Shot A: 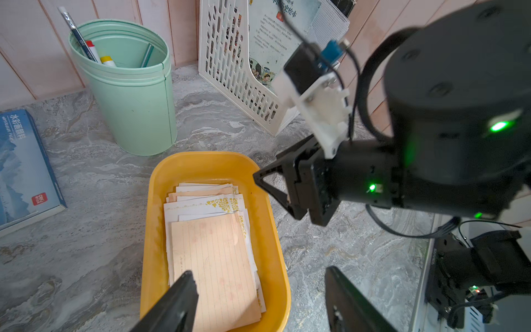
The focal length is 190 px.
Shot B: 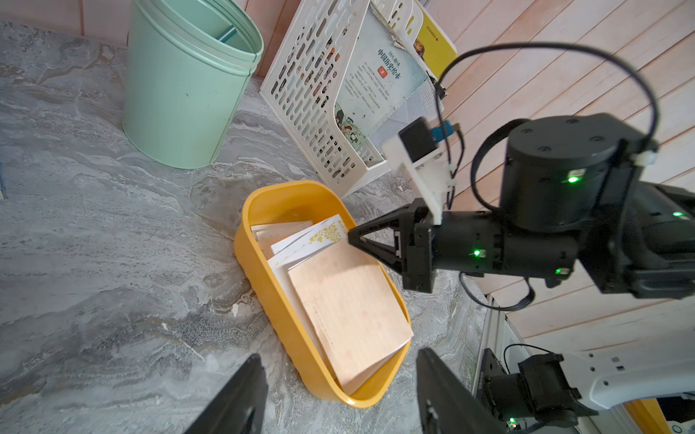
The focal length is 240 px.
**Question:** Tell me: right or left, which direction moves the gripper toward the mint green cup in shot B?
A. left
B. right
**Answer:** A

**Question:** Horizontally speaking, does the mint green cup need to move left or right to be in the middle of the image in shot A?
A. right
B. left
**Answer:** A

